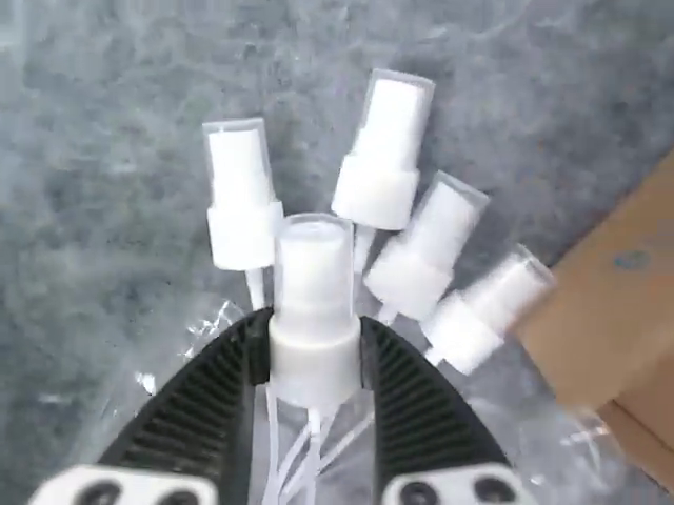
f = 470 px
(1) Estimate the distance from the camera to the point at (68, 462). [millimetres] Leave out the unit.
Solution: 209
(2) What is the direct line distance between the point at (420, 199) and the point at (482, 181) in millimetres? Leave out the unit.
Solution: 22
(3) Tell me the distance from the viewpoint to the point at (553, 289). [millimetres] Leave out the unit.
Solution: 166
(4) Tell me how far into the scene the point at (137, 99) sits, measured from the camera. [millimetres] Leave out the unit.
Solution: 163
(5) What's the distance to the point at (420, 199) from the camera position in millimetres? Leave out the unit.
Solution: 172
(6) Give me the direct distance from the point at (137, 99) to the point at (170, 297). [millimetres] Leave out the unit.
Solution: 73
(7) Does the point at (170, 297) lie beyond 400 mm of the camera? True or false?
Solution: false
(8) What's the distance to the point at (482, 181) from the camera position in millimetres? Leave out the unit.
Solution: 168
